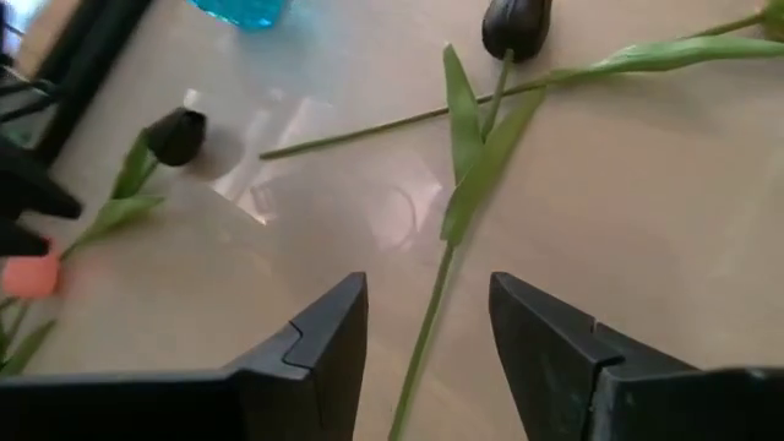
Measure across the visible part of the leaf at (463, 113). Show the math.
Actual size ≈ 1.6 cm
Endpoints: (449, 114), (479, 112)
Apparent size = √((479 - 449)² + (114 - 112)²) = 30 px
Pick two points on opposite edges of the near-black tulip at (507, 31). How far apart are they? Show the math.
Actual size ≈ 3.5 cm
Endpoints: (482, 31), (548, 31)
Apparent size = 548 - 482 = 66 px
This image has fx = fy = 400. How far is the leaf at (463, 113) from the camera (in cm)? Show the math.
Depth = focal length · actual size / apparent size = 400 · 1.6 / 30 = 21.3 cm
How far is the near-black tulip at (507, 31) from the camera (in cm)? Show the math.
Depth = focal length · actual size / apparent size = 400 · 3.5 / 66 = 21.2 cm
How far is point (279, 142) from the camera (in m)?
0.28
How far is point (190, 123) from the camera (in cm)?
28.0
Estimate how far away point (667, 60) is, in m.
0.19
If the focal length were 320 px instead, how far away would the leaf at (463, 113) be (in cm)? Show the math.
Depth = focal length · actual size / apparent size = 320 · 1.6 / 30 = 17.1 cm
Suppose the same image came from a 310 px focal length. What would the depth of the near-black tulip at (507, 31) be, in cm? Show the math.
Depth = focal length · actual size / apparent size = 310 · 3.5 / 66 = 16.4 cm
